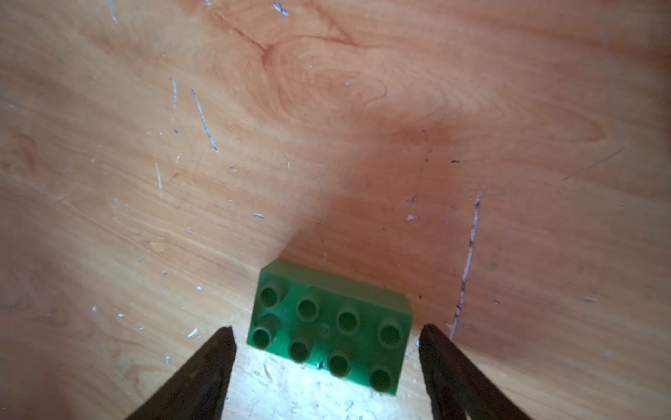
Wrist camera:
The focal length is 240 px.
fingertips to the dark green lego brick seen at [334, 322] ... 0.8 centimetres
